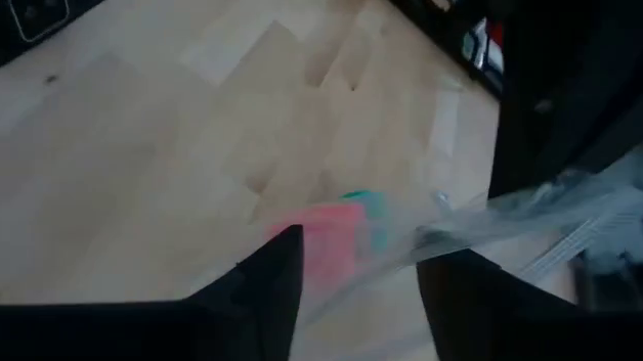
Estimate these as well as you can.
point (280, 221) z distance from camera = 30.0 cm.
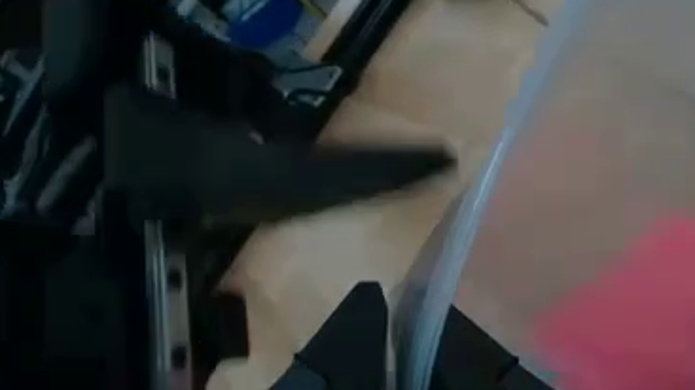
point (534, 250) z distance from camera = 38.9 cm.
